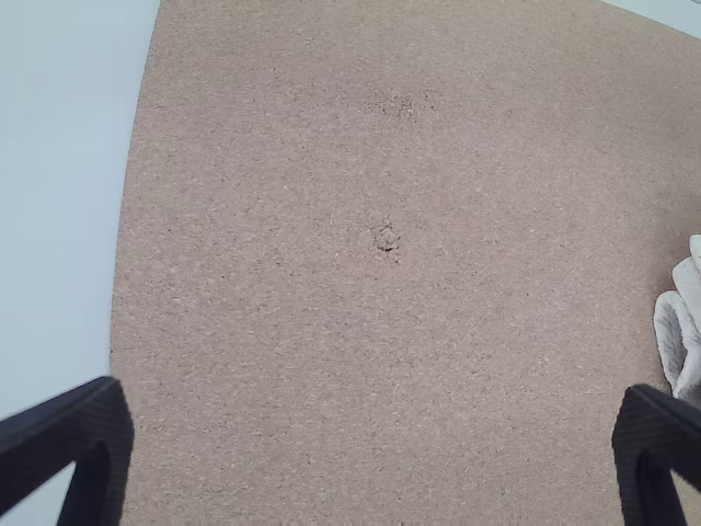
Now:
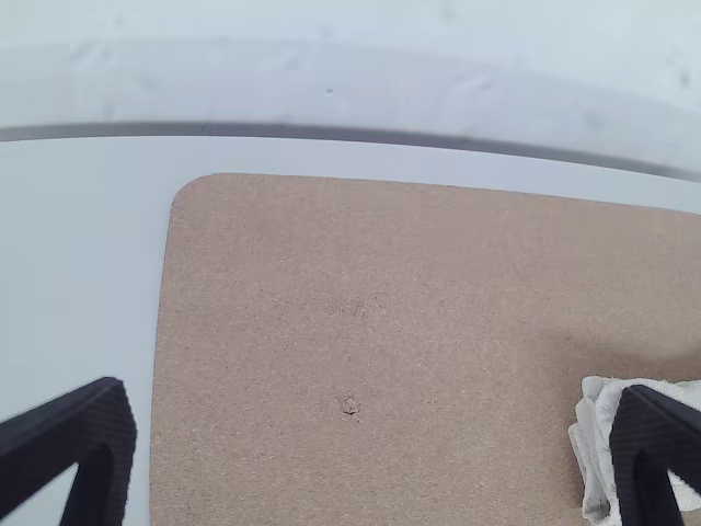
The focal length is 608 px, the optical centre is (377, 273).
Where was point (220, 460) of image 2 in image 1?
[206, 314]
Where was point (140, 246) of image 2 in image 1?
[123, 27]
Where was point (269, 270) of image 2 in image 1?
[289, 53]
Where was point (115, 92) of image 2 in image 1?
out of view
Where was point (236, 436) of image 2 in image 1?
[229, 279]
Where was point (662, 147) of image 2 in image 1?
out of view
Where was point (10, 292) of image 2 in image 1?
out of view
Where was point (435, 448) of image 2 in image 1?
[493, 306]
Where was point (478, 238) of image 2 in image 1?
[552, 41]
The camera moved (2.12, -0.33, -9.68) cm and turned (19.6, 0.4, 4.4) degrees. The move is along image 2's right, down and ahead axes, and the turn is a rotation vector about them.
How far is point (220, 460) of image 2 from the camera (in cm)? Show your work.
Same point in image 1: (206, 314)
Lens distortion: too large to triangulate
Depth ≈ 31.9 cm
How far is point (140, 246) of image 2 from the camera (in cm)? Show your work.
Same point in image 1: (123, 27)
Lens distortion: too large to triangulate
Depth ≈ 39.4 cm
